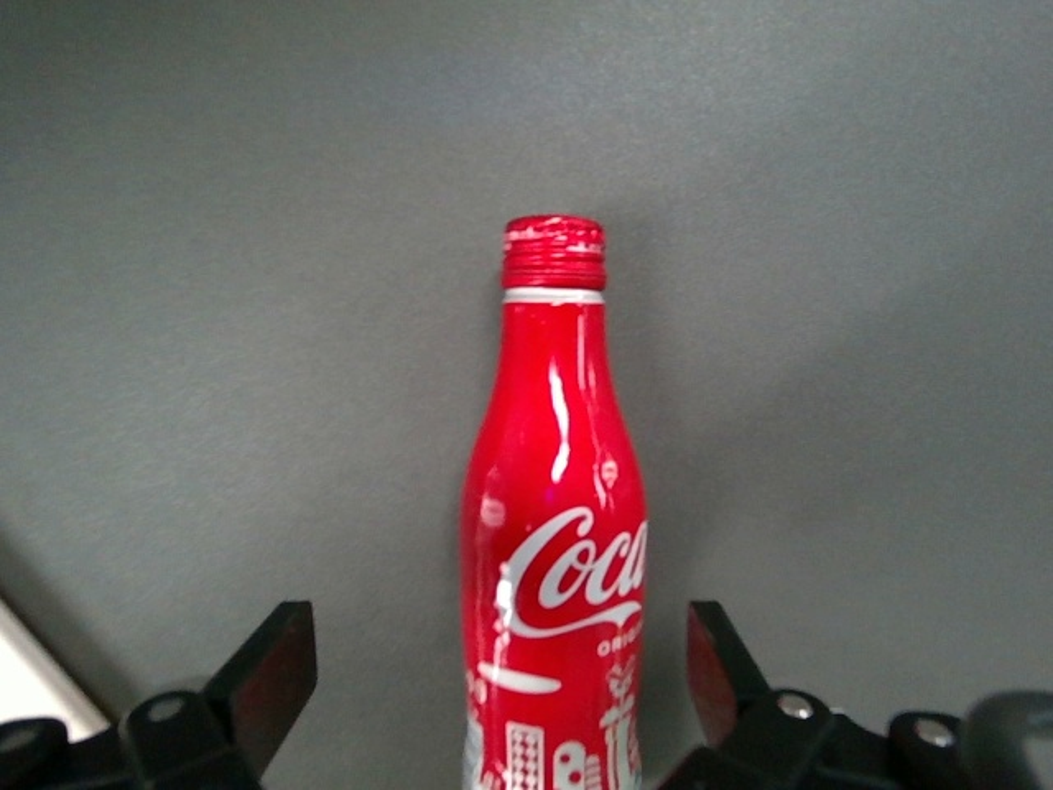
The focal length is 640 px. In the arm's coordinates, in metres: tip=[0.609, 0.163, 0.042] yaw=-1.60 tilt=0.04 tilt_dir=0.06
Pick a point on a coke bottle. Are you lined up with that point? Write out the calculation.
Coke bottle: pixel (556, 543)
Spot straight below the gripper: (494, 613)
Gap right in the picture ≈ 0.015 m
Gap up in the picture ≈ 0.018 m
Picture right, in the arm's axes = (cos(yaw), sin(yaw)) = (cos(-1.60), sin(-1.60)) = (-0.029, -1.000)
Picture up, in the arm's axes = (-sin(yaw), cos(yaw)) = (1.000, -0.029)
Move = gap right × picture right + gap up × picture up = 0.015 × (-0.029, -1.000) + 0.018 × (1.000, -0.029) = (0.018, -0.016) m
Goal = tip + move = (0.609, 0.163) + (0.018, -0.016) = (0.627, 0.147) m
Length of the move = √(0.018² + (-0.016)²) = 0.024 m
Lined up (within 0.02 m)? 0.024 ≥ 0.02, so no
